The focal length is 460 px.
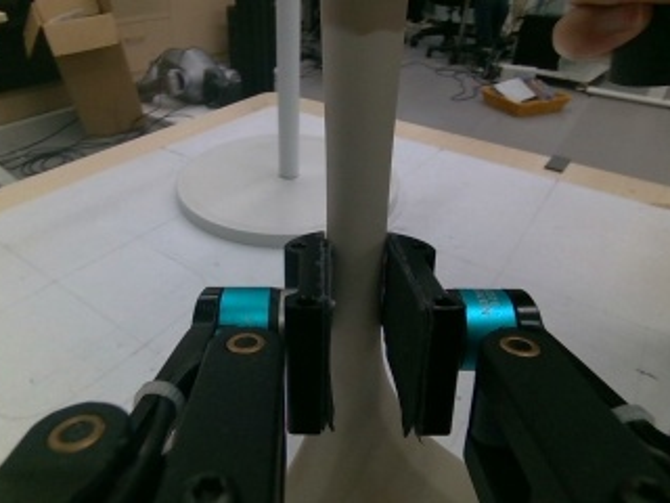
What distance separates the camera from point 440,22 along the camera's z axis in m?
4.019

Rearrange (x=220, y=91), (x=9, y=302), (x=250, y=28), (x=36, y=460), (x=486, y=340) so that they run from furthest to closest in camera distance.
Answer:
(x=250, y=28) → (x=220, y=91) → (x=9, y=302) → (x=486, y=340) → (x=36, y=460)

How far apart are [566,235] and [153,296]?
0.331m

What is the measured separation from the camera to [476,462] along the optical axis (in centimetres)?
7.4

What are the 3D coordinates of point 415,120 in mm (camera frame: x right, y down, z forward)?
(446, -730, 2560)

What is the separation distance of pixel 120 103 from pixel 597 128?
250.3cm

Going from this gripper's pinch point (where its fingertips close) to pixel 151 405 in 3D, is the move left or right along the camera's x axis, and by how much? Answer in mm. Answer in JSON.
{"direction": "left", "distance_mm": 29}

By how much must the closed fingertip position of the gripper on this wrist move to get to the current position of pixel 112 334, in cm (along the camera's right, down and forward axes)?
(-14.2, 4.4, 15.9)

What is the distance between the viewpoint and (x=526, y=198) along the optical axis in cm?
44.2

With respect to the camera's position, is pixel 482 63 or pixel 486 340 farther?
pixel 482 63

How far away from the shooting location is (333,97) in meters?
0.092

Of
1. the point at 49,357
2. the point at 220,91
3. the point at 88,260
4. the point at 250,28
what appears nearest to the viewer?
the point at 49,357

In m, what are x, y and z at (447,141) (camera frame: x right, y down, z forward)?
(0.140, -0.139, 0.580)

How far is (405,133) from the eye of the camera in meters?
0.600

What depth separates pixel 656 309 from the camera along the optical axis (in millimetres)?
319

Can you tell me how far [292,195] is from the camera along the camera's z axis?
1.316 feet

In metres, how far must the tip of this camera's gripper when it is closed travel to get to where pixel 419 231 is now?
0.280

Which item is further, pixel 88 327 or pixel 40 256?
pixel 40 256

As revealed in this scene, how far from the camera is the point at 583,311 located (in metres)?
0.314

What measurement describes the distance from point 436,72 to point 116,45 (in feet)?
7.469

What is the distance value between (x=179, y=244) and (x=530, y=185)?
343 millimetres

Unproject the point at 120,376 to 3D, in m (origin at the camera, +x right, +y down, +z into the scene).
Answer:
(-0.121, 0.070, 0.249)

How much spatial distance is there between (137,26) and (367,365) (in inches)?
125.31

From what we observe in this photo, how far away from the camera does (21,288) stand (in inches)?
11.95

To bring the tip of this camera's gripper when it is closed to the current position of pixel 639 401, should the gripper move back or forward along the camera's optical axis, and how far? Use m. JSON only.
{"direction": "forward", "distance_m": 0.141}

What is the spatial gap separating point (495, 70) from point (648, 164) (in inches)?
54.71

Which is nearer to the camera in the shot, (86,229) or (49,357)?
(49,357)
